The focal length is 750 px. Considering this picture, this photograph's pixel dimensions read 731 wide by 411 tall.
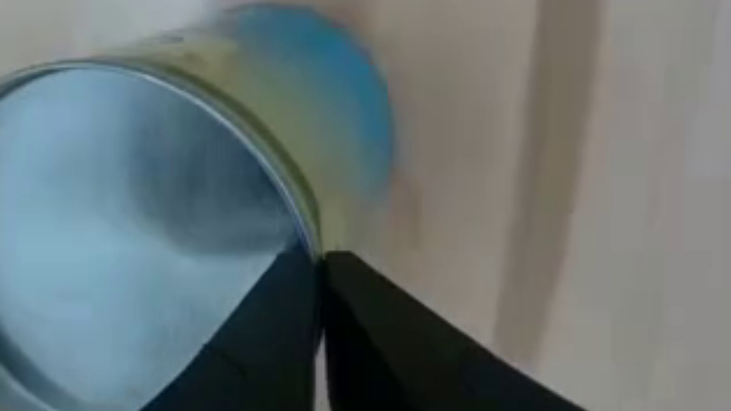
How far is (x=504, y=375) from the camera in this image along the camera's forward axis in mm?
73

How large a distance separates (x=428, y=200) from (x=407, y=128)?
2.2 centimetres

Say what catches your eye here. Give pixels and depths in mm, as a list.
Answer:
- can (124, 233): 121 mm

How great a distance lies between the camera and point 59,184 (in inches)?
4.66

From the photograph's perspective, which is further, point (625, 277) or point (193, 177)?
point (625, 277)

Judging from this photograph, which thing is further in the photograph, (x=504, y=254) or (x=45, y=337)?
(x=504, y=254)

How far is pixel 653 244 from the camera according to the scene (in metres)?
0.223

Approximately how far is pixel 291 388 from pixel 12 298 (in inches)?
3.04

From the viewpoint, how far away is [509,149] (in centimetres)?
21.7

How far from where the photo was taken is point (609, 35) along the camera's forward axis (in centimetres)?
20.8

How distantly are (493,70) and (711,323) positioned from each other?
94mm

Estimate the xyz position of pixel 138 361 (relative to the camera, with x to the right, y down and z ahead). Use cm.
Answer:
(-3.9, 2.6, 12.4)

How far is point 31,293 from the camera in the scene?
122 mm

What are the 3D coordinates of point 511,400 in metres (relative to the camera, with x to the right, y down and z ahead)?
(0.012, 0.016, 0.068)

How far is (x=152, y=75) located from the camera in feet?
0.349

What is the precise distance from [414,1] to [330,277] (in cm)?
12.9

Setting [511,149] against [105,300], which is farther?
[511,149]

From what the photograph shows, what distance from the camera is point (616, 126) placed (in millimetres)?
215
